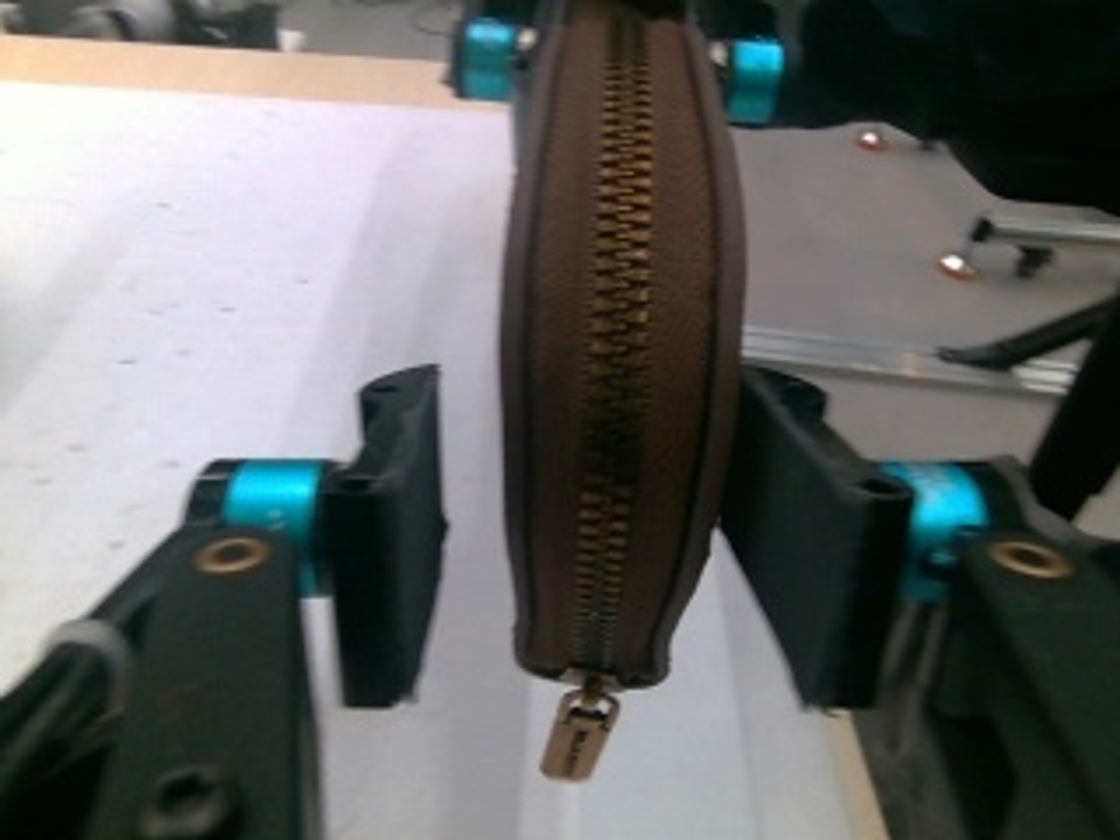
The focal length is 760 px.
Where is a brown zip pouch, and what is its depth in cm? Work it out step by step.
Position in the image: (624, 278)
Edges: (503, 363), (737, 376)
Size in the image = √((737 − 503)² + (376 − 363)²) = 234 px
Actual size ≈ 2.7 cm
Depth = focal length × actual size / size in the image = 760 × 2.7 / 234 = 8.8 cm
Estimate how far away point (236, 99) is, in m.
0.423
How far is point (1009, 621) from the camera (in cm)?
6.2
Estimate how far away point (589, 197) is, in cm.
8.5
